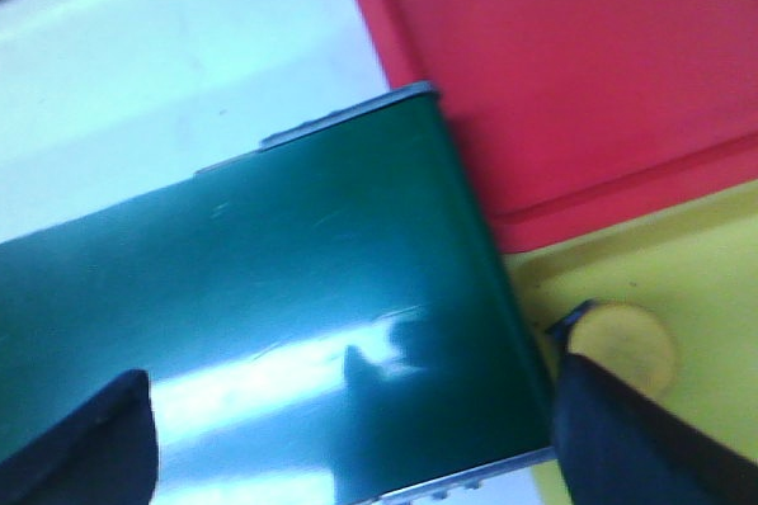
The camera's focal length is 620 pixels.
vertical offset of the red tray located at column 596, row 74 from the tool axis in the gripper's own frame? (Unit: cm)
up by 4 cm
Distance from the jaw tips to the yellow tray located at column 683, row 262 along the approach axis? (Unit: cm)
18 cm
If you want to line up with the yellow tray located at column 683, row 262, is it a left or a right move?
right
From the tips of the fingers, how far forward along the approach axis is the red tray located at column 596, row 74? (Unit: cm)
24 cm
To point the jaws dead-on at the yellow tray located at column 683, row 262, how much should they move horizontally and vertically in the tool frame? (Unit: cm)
right by 16 cm; down by 5 cm
